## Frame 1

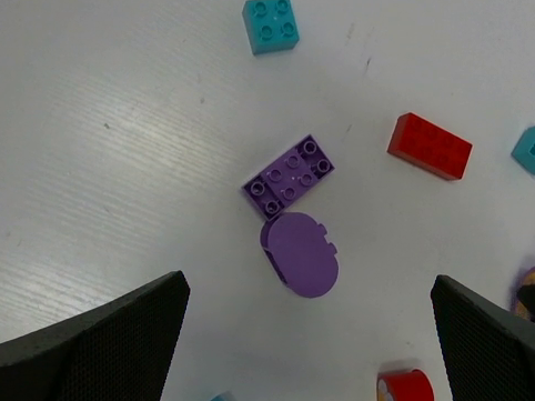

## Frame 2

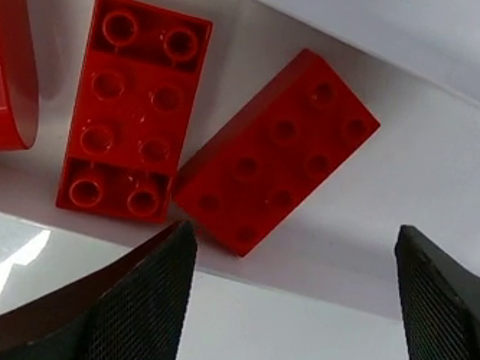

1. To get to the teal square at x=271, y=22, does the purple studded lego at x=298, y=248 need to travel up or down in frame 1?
up
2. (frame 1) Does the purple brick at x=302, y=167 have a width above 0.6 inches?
Yes.
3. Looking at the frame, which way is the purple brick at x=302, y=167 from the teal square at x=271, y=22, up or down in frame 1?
down
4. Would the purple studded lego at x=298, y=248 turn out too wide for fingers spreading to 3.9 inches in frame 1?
No.
